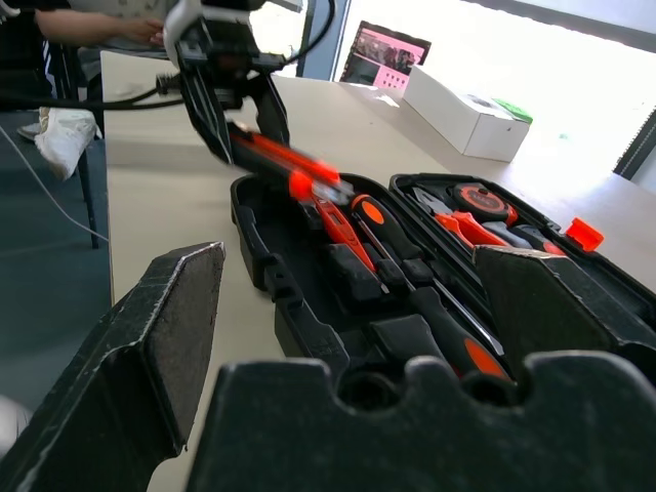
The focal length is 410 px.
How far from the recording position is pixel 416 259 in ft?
0.961

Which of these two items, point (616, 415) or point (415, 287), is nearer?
point (616, 415)

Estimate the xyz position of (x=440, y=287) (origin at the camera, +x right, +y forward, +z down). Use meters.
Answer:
(0.082, 0.280, 0.030)

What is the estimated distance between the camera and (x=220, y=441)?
0.142 feet

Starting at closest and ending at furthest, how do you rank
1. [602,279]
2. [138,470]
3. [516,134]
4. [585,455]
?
[585,455] → [138,470] → [602,279] → [516,134]

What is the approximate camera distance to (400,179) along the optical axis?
0.396 metres

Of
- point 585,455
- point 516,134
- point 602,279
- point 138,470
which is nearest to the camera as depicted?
point 585,455

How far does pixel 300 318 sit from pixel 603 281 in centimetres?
29.0

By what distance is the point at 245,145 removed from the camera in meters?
0.280

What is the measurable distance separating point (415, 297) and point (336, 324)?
0.052m

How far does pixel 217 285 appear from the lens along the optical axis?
10.0cm

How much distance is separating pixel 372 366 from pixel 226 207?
16.6 cm

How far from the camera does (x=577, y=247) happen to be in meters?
0.366

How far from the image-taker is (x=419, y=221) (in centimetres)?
32.9

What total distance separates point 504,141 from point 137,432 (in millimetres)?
640

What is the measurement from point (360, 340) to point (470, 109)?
0.462 metres

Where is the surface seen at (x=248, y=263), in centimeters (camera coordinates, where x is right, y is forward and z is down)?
(-4.7, 26.3, 1.3)

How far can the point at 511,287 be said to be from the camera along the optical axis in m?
0.084

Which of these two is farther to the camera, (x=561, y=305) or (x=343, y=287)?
(x=343, y=287)

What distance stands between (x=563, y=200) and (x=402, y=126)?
9.64 inches

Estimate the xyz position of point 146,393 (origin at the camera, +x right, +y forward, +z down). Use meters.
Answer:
(-0.026, 0.061, 0.022)

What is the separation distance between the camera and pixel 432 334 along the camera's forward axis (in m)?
0.229

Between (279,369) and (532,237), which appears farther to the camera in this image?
(532,237)
